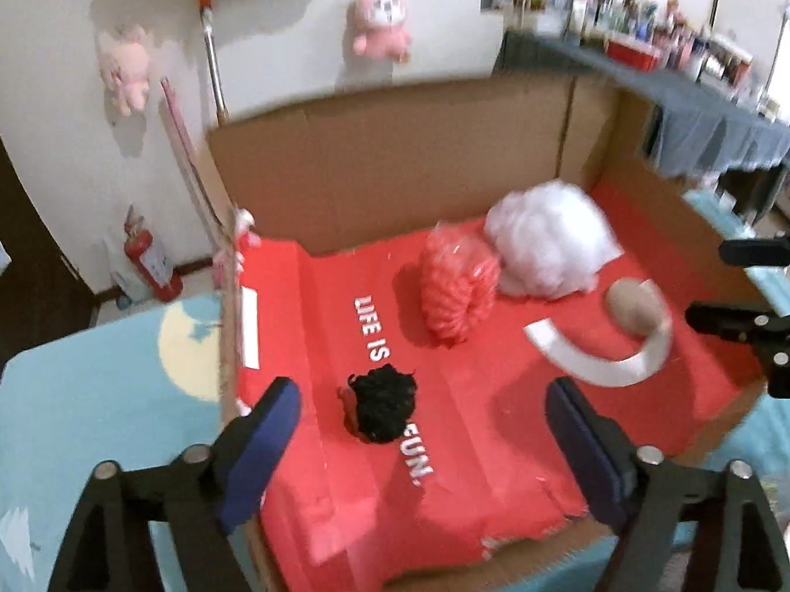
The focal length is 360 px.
**Question:** Tell me how wide the black scrunchie at (383, 392) is. In mm, please.
**Answer:** Looks like 33 mm.

**Question:** hey which is further back, the black scrunchie at (383, 392) or the pink plush at (383, 38)
**Answer:** I think the pink plush.

**Question:** What depth would a depth sensor at the camera report for the cardboard box at (338, 173) in mm?
**Answer:** It's about 247 mm away.

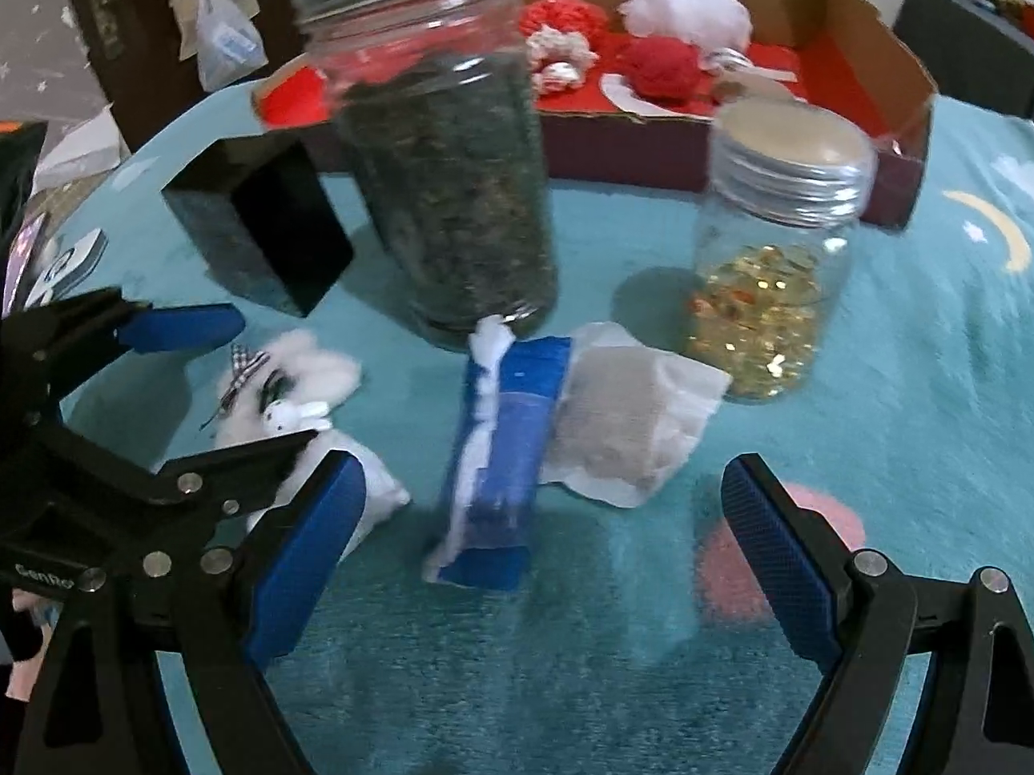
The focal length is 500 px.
**Question:** Tell me how wide the white paper pouch at (635, 407) is. In mm, please.
**Answer:** Looks like 40 mm.

**Question:** hey which is further back, the white paper pouch at (635, 407) or the blue cloth at (533, 743)
**Answer:** I think the white paper pouch.

**Question:** What depth would a depth sensor at the camera report for the white tissue at (685, 6) in mm?
**Answer:** It's about 268 mm away.

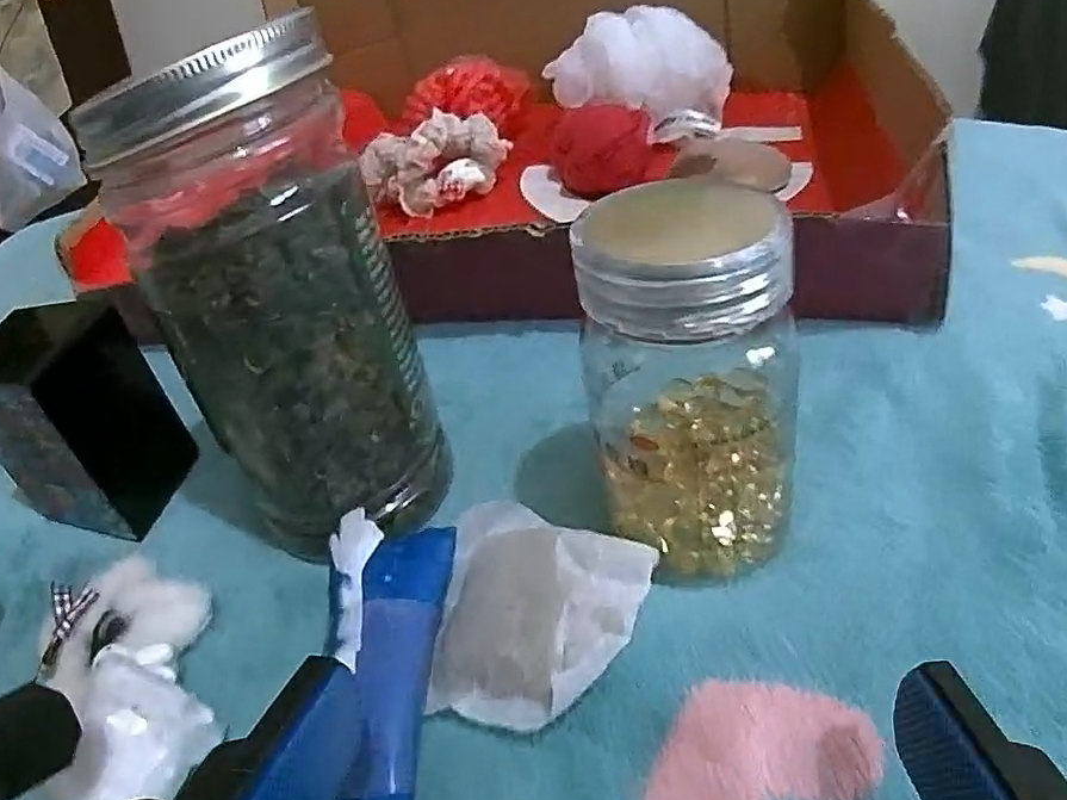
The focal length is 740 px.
**Question:** What depth would a depth sensor at the camera report for the white paper pouch at (540, 608) in mm?
**Answer:** It's about 146 mm away.

